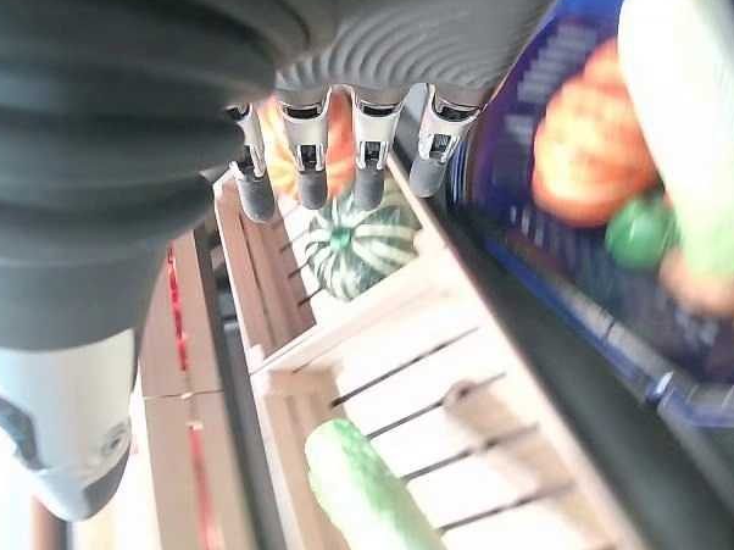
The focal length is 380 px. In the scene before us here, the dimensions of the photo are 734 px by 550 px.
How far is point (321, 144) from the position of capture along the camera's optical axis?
15.4 cm

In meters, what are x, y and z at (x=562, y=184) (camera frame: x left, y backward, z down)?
(-0.245, -0.514, -0.113)

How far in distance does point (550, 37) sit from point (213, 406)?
2.213ft

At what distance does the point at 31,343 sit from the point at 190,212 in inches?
1.23

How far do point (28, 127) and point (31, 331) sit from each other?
31 millimetres

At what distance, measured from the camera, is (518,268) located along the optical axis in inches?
20.96

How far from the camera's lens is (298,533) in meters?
0.505

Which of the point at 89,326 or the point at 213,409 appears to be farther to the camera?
the point at 213,409

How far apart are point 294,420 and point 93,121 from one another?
62.2 centimetres

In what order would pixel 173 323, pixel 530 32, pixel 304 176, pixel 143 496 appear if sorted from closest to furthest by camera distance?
pixel 530 32, pixel 304 176, pixel 143 496, pixel 173 323

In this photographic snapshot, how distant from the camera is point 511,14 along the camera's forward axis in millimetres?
72

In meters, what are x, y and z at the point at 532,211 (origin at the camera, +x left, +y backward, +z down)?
(-0.245, -0.604, -0.094)

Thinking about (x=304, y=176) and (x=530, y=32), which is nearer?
(x=530, y=32)

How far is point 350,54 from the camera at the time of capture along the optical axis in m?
0.076

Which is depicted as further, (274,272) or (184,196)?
(274,272)

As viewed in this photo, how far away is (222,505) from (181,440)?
10.6cm

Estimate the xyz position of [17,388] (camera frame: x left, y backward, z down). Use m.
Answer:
(0.056, -0.058, 0.018)

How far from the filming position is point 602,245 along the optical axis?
54.8cm

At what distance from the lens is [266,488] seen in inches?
22.22

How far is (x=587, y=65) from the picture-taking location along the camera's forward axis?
0.506 m

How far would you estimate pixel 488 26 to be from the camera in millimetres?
75

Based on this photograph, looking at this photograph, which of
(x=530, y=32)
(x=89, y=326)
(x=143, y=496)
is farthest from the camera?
(x=143, y=496)

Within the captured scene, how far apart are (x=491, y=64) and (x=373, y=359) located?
0.626 meters
